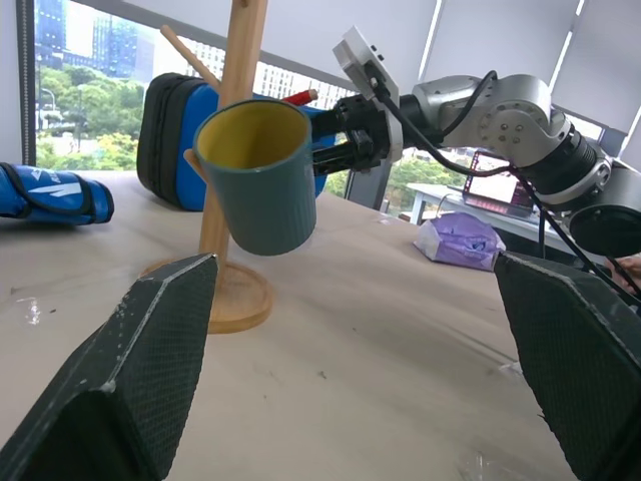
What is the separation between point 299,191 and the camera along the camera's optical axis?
0.29 metres

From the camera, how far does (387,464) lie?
8.89 inches

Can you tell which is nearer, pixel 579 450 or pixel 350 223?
pixel 579 450

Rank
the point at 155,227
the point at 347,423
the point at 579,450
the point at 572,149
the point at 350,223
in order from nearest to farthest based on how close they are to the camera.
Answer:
the point at 579,450
the point at 347,423
the point at 572,149
the point at 155,227
the point at 350,223

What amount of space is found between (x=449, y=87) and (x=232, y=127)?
0.21 m

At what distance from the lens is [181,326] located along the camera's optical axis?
7.8cm

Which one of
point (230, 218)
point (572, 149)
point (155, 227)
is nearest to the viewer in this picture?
point (230, 218)

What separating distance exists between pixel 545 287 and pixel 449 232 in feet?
1.94

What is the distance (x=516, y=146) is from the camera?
0.36 m

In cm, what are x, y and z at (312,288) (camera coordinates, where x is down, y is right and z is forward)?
(4.9, -1.0, 43.4)

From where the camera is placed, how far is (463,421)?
0.897 ft

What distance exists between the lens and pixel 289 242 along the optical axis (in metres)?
0.32

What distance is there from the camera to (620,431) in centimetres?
6.0

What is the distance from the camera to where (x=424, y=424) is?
0.862ft

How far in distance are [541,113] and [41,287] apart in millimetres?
446

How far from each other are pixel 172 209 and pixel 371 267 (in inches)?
11.96

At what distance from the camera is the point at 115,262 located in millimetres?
402

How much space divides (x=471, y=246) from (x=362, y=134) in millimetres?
356

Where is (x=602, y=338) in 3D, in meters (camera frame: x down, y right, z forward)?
(0.015, 0.045, 0.063)

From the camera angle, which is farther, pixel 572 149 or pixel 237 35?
pixel 572 149

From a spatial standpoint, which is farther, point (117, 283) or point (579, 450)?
point (117, 283)

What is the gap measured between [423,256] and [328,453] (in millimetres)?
478

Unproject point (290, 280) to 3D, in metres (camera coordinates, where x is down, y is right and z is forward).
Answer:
(0.041, -0.034, 0.442)
